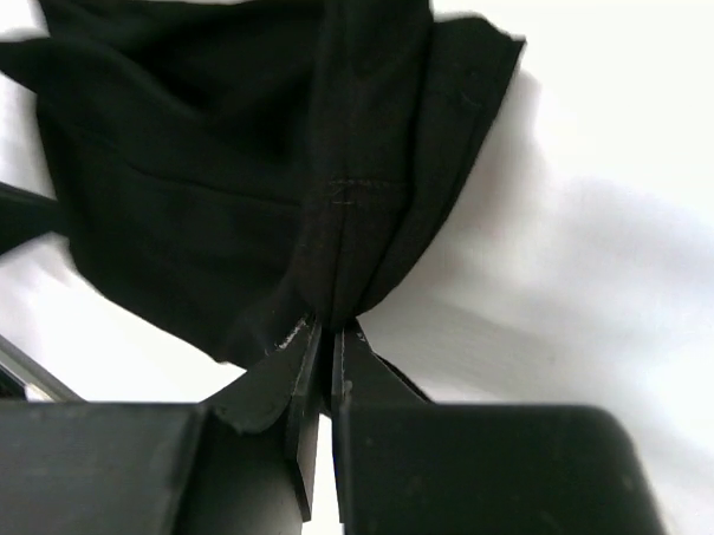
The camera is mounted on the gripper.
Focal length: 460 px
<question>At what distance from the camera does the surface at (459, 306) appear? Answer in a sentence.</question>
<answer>From the lens, the surface at (459, 306) is about 198 mm away.</answer>
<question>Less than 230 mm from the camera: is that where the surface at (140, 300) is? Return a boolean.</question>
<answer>False</answer>
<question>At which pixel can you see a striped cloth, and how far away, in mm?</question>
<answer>I don't see the striped cloth anywhere in the frame.</answer>
